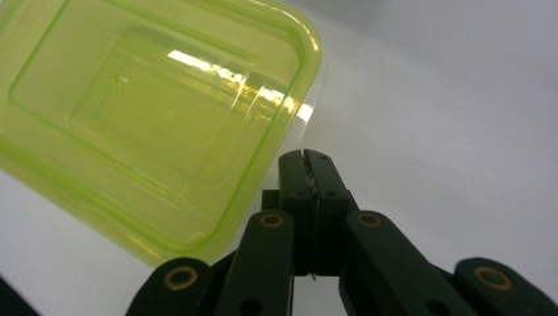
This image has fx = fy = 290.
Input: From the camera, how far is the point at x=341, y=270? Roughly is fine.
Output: 8 cm
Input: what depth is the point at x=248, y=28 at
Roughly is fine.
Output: 17 cm
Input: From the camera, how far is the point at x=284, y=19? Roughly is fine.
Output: 17 cm
